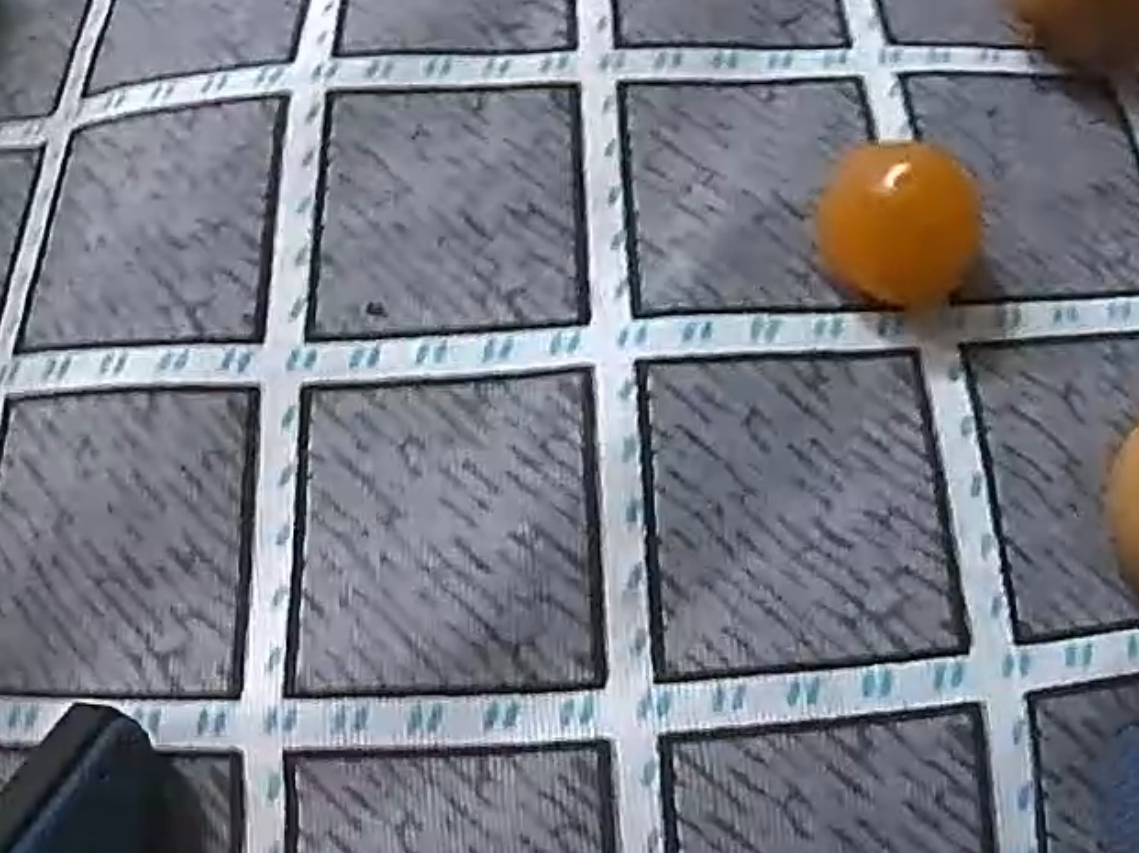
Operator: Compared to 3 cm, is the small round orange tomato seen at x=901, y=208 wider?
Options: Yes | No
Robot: No
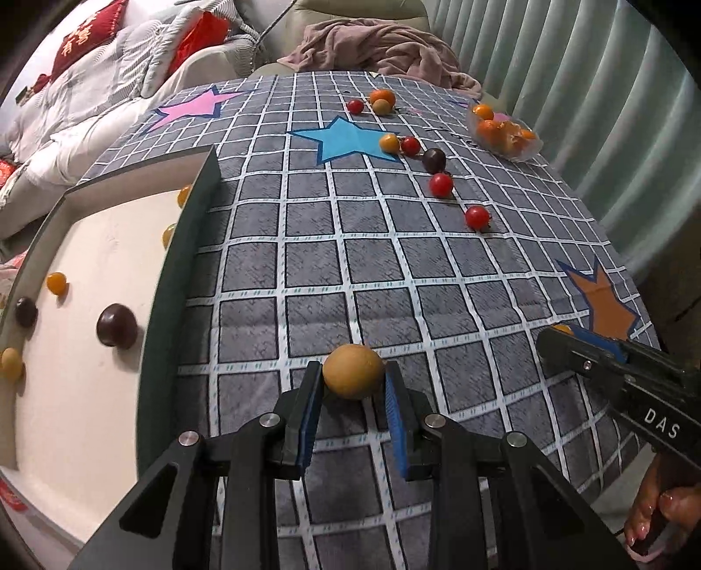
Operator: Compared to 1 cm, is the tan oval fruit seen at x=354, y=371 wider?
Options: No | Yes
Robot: Yes
